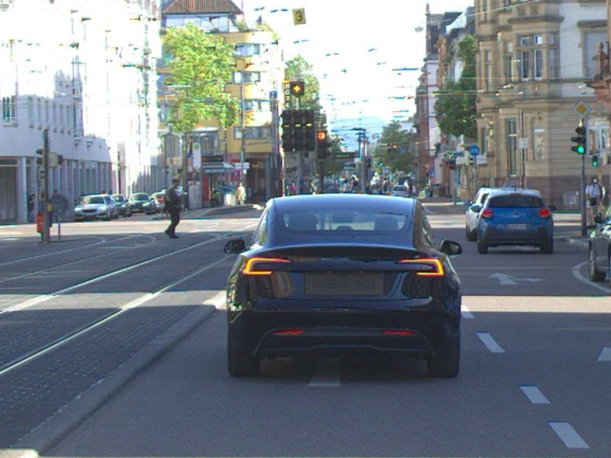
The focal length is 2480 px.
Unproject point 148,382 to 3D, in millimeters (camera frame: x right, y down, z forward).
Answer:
(-1195, 1158, 18936)

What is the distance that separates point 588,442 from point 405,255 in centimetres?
370

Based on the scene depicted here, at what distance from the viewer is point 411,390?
18.6m

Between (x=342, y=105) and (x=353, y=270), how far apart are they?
2070 inches

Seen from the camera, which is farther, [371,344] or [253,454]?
[371,344]

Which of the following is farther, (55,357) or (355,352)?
(55,357)

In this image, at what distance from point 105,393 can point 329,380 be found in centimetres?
206

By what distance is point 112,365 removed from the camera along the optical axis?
20.1 meters

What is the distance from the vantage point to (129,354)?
20920mm

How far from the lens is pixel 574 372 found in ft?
66.4

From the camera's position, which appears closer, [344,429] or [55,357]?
[344,429]

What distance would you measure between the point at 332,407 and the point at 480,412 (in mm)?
1032

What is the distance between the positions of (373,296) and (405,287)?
0.25m

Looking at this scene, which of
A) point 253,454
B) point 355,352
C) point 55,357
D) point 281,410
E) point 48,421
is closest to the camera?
point 253,454

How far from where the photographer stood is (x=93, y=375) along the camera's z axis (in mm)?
19236

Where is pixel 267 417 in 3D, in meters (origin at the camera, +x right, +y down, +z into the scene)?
(-0.25, 1.25, 16.56)

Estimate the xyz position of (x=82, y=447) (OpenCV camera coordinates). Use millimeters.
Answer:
(-1312, 1284, 14725)

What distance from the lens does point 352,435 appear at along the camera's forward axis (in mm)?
15497

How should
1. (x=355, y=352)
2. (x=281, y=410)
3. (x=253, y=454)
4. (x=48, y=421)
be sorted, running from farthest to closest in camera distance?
(x=355, y=352)
(x=281, y=410)
(x=48, y=421)
(x=253, y=454)

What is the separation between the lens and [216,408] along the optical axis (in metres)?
17.1

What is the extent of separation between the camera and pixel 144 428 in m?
16.0

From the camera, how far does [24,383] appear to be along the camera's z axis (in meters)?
18.6

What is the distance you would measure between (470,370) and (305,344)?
1.43 meters
